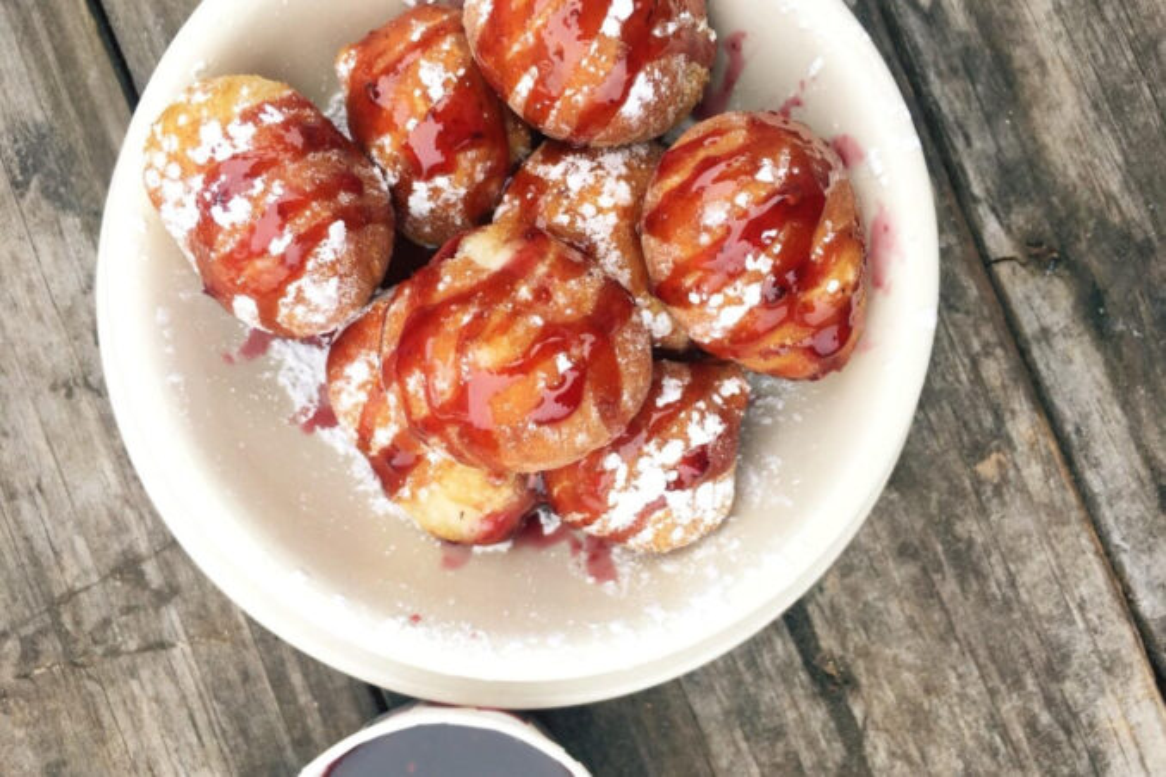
The breadth of the fried dough ball at (758, 243) is about 0.04 metres.
Seen from the camera, the fried dough ball at (758, 243) lies at a depth of 0.31 metres.
